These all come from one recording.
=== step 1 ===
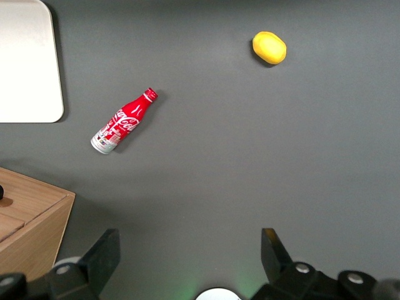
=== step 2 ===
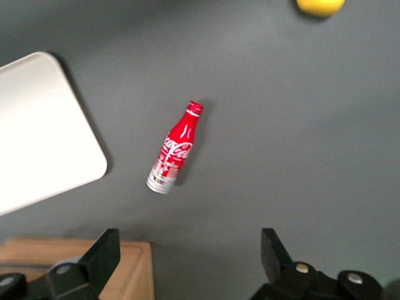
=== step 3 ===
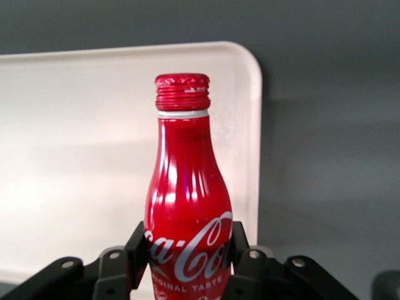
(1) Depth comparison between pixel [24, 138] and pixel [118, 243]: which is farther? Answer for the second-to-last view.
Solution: Pixel [24, 138]
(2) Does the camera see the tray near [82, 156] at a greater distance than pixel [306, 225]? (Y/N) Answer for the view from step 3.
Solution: Y
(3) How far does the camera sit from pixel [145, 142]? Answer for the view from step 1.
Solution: 59.9 centimeters
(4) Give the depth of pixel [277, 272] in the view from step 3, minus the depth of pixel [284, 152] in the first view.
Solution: -50.3 centimeters
